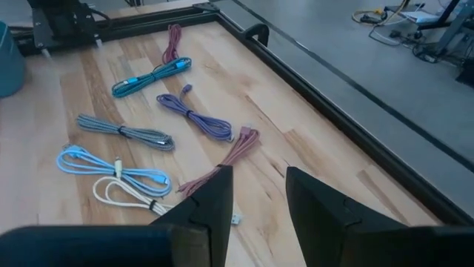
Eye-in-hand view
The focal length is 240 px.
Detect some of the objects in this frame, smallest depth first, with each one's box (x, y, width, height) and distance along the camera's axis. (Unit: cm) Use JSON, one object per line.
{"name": "white cable", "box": [93, 158, 148, 67], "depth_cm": 30.2}
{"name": "light blue cable", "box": [56, 145, 115, 52], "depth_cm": 34.2}
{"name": "gray braided cable", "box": [76, 114, 98, 37], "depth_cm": 36.8}
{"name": "pink cable", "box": [178, 127, 82, 70], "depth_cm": 38.5}
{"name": "purple cable", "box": [156, 85, 77, 57], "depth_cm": 39.0}
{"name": "teal cable", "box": [112, 57, 80, 41], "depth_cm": 44.5}
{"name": "pink cable", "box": [162, 24, 19, 40], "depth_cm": 53.9}
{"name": "yellow cable", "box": [352, 0, 56, 26], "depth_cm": 286.4}

